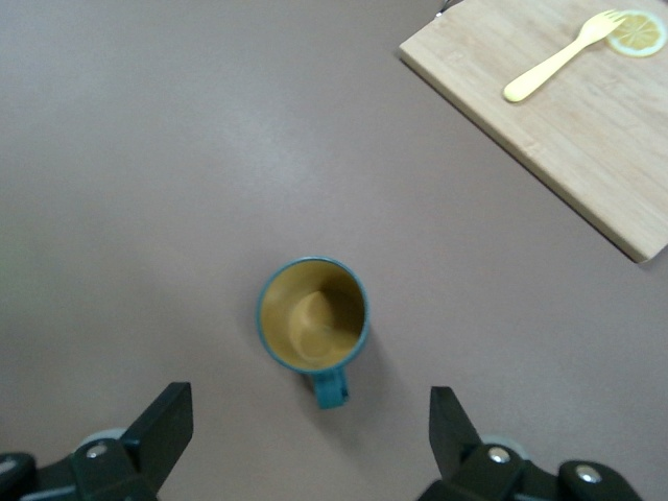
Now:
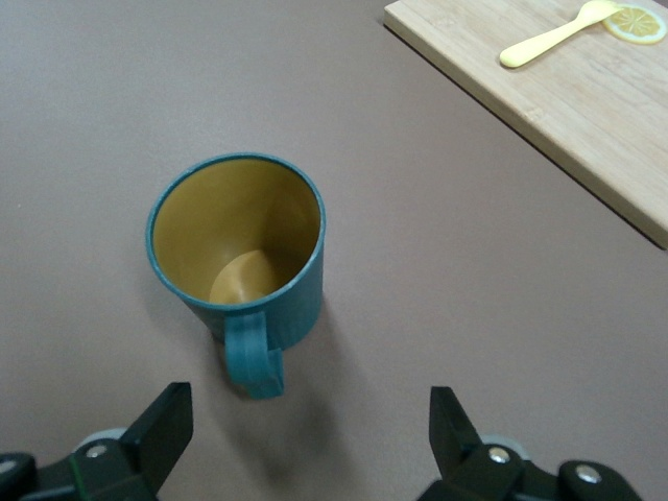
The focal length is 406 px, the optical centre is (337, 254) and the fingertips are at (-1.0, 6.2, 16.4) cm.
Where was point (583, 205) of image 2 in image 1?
[572, 227]
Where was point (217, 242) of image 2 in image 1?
[291, 298]
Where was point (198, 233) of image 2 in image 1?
[281, 301]
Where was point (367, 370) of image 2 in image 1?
[404, 374]
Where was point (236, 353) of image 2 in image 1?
[321, 395]
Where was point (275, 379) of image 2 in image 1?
[344, 397]
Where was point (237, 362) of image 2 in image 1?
[322, 400]
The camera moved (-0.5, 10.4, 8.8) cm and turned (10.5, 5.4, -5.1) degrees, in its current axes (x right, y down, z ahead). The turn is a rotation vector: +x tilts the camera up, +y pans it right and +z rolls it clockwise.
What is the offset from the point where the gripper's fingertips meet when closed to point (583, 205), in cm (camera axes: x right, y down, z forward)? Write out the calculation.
In image 1: (572, 227)
Lens distortion: small
Corrected for the turn = (572, 227) rotated by (-10.5, -5.4, 5.1) degrees = (523, 320)
Shift in y = 320 − 205 = 115 px
Pixels from centre = 320 − 254 = 66 px
Depth = (focal length × move down − pixels from centre × move ahead) / shift = (406 × 10.4 − 66 × 8.8) / 115 = (4222.4 − 580.8) / 115 = 3641.6 / 115 = 31.7 cm
Right of the camera ≈ 19.5 cm
Down from the camera ≈ -3.9 cm
Offset = (right, down, depth) − fingertips = (19.5, -3.9, 31.7) − (-1.0, 6.2, 16.4) = (20.5, -10.1, 15.3) cm
Between the fingers? no
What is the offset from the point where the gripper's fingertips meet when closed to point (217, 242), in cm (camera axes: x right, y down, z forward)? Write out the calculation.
In image 1: (291, 298)
Lens distortion: small
Corrected for the turn = (291, 298) rotated by (-10.5, -5.4, 5.1) degrees = (242, 371)
Shift in y = 371 − 242 = 129 px
Pixels from centre = 371 − 254 = 117 px
Depth = (focal length × move down − pixels from centre × move ahead) / shift = (406 × 10.4 − 117 × 8.8) / 129 = (4222.4 − 1029.6) / 129 = 3192.8 / 129 = 24.8 cm
Right of the camera = (x − centre x) × depth / focal length = (217 − 337) × 24.8 / 406 = -7.3 cm
Down from the camera = (y − centre y) × depth / focal length = (242 − 254) × 24.8 / 406 = -0.7 cm
Offset = (right, down, depth) − fingertips = (-7.3, -0.7, 24.8) − (-1.0, 6.2, 16.4) = (-6.3, -6.9, 8.4) cm
Between the fingers? no
